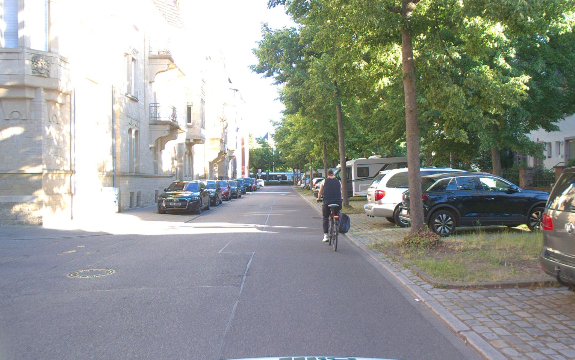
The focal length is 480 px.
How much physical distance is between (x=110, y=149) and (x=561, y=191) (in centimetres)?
1955

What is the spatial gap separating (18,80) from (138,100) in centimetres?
979

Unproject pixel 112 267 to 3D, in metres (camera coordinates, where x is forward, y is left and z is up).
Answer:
(8.66, 3.23, -1.54)

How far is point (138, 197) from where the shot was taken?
978 inches

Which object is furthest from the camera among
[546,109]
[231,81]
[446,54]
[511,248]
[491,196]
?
[231,81]

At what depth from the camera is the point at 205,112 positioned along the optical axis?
1548 inches

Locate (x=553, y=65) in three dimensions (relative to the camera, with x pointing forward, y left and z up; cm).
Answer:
(1724, -932, 380)

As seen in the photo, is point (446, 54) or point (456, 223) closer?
point (446, 54)

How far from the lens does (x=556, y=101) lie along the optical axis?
58.2 ft

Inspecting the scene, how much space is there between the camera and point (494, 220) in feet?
40.6

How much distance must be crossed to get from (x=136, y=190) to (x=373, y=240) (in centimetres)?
1589

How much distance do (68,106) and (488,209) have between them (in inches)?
565

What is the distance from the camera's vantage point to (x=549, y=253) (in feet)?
19.1

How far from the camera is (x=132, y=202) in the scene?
23991 millimetres

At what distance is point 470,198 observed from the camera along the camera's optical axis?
1235 cm

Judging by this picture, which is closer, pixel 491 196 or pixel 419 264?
pixel 419 264

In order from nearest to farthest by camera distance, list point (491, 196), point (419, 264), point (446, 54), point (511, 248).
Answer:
point (419, 264) → point (511, 248) → point (446, 54) → point (491, 196)

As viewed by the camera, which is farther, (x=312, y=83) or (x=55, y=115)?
(x=312, y=83)

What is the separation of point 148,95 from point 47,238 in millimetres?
15009

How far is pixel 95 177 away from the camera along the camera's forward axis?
65.1ft

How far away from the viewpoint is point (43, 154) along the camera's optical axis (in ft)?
51.1

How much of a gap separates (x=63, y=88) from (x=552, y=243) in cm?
1543

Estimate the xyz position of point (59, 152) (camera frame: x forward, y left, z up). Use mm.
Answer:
(16694, 8051, 820)
